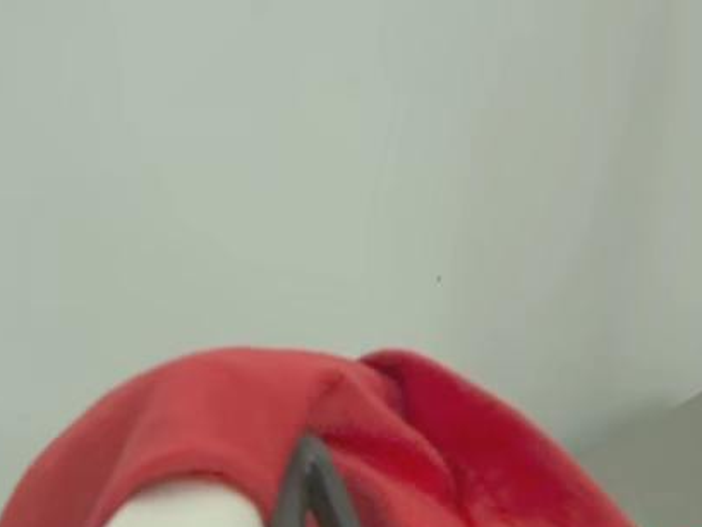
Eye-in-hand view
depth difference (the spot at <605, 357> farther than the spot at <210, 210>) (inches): 22
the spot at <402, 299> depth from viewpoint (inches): 34
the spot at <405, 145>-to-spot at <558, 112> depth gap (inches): 8
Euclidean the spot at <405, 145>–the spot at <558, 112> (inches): 11
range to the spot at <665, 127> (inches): 49
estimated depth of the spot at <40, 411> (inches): 22
